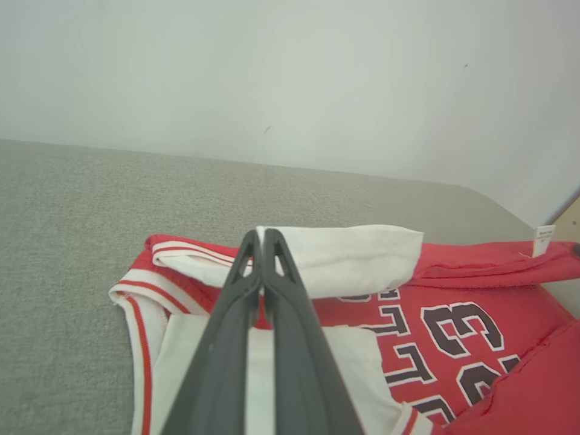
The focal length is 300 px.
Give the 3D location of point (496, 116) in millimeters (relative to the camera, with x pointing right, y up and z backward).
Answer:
(493, 242, -747)

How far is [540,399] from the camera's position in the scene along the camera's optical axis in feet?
0.686

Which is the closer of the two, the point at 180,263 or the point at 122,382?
the point at 122,382

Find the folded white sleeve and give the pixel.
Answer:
(354,253)

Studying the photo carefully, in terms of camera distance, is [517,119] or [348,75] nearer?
[348,75]

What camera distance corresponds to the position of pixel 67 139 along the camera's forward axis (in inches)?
16.51

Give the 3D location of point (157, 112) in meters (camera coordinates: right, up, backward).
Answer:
(-0.212, 0.171, -0.454)

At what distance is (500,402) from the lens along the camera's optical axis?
19.3 cm

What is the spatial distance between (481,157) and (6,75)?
99.7 cm

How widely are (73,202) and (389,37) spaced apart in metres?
0.560

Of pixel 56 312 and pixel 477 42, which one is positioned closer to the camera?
pixel 56 312

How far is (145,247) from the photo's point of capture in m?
0.198

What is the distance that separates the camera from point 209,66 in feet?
1.469

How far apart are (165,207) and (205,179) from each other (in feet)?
0.258

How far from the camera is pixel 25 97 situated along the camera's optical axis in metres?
0.370

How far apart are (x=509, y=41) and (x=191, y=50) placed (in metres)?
0.640

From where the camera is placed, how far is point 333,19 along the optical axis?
48.2 cm

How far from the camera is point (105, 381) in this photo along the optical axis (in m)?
0.128
